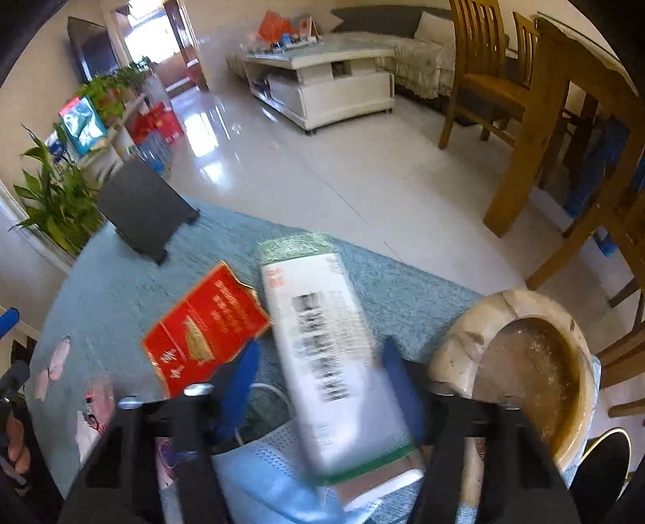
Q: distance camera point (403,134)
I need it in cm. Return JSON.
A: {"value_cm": 106.7}
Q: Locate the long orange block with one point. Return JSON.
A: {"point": null}
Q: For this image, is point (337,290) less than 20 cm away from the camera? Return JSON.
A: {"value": true}
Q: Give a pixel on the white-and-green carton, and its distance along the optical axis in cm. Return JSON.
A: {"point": [323, 355], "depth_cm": 11.5}
